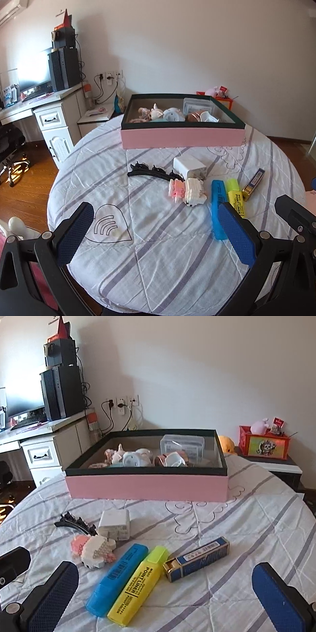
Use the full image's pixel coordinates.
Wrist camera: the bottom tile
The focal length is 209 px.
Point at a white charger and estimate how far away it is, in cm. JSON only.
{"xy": [115, 524], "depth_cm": 26.4}
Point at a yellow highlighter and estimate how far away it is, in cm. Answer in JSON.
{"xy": [139, 586], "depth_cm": 19.7}
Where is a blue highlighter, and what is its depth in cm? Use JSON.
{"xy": [117, 579], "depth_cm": 20.3}
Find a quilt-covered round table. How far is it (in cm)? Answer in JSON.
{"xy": [235, 611], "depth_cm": 17.3}
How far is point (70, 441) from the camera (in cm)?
122.2
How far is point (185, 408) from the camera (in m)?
1.370
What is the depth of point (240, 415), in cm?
132.7
